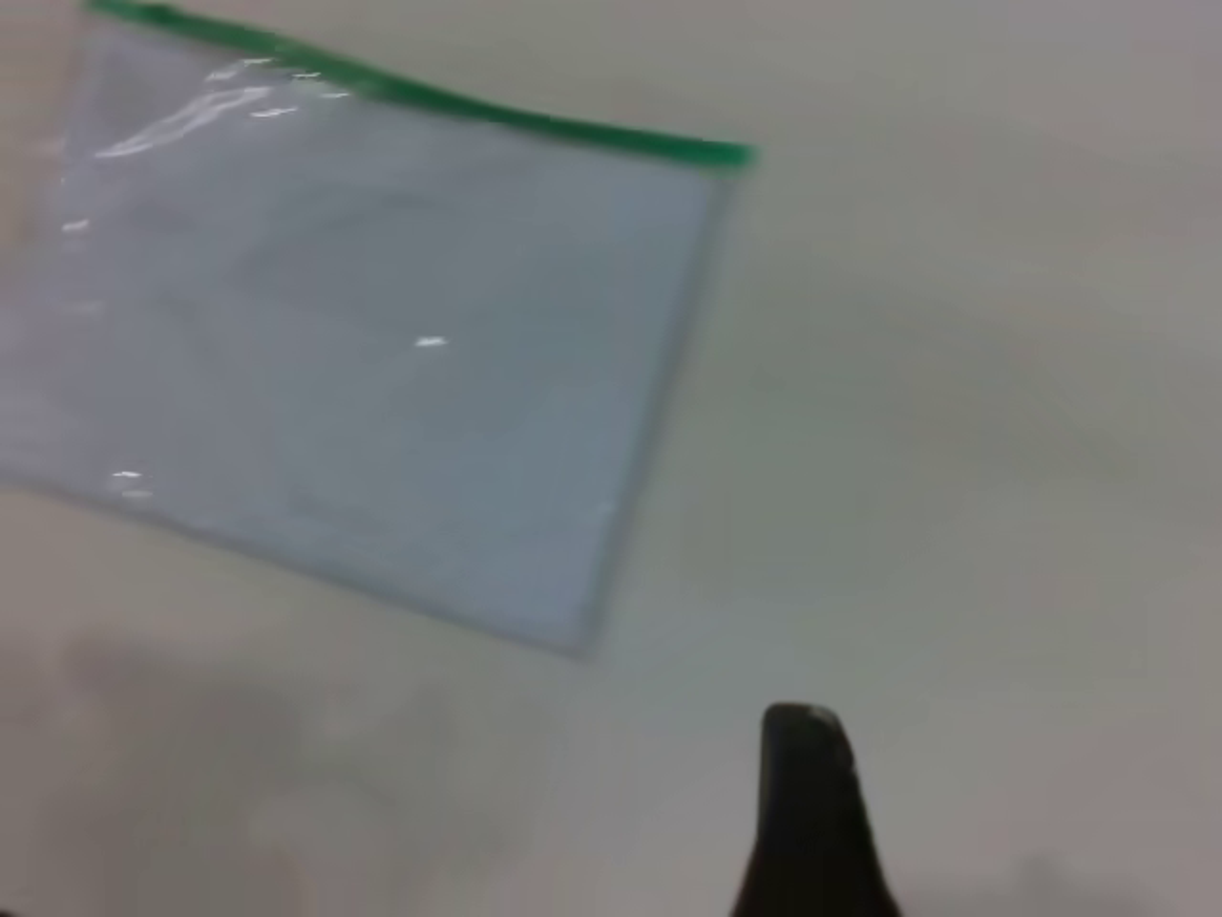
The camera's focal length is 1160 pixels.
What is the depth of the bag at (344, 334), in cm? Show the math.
Real span ≈ 23.0 cm
Edges: (279, 563), (417, 82)
Span in pixels = √((417 - 279)² + (563 - 82)²) = 500 px
Depth = focal length · real span / span in pixels = 1160 · 23.0 / 500 = 53.4 cm
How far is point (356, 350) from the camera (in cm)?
50.8
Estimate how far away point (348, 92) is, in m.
0.544
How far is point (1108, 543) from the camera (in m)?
0.432
